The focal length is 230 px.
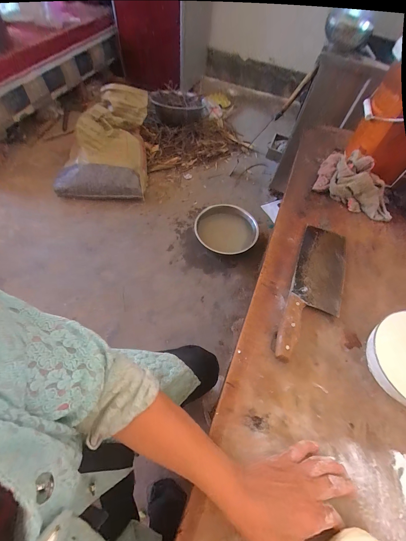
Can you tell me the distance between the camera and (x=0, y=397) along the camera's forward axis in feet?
0.578

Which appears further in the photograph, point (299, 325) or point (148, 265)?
point (148, 265)

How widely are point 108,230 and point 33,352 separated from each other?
1107mm

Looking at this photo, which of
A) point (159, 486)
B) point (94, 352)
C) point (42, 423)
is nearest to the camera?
point (42, 423)

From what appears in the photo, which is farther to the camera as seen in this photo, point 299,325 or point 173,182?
point 173,182

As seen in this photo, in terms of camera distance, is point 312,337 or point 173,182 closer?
point 312,337

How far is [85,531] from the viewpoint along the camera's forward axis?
30.1 centimetres

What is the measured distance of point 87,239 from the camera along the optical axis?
4.058 ft

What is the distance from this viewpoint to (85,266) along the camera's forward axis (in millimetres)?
1121

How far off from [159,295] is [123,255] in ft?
0.899

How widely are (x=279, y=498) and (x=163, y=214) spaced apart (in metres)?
1.160

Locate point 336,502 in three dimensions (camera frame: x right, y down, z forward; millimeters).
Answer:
(170, 295, 297)

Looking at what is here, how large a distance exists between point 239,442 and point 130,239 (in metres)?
1.021

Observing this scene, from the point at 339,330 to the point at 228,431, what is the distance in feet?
0.829

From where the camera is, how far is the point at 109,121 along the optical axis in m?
1.245

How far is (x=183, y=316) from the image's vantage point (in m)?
1.040

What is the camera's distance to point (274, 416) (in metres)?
0.344

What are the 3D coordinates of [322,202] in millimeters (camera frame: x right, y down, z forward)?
(288, -164, 565)

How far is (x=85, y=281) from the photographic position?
1.091m

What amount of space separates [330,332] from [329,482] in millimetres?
209

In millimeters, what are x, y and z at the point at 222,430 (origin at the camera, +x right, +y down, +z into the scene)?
(27, 226, 330)

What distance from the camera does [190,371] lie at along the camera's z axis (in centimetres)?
52.1

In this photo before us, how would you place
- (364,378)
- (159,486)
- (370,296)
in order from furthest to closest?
(159,486), (370,296), (364,378)
